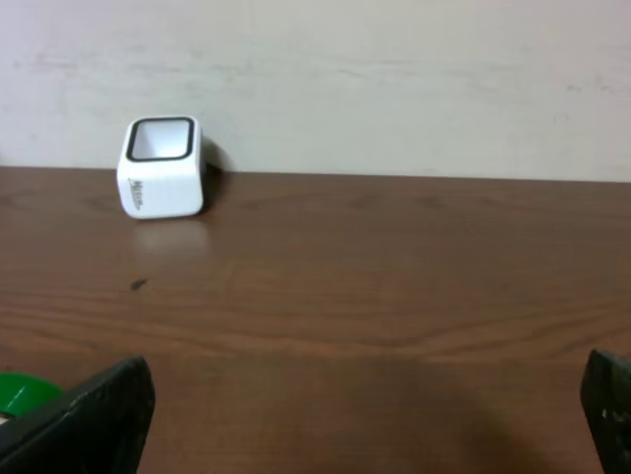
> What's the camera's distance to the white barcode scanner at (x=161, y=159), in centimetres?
47.6 centimetres.
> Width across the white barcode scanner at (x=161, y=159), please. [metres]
0.090 metres.
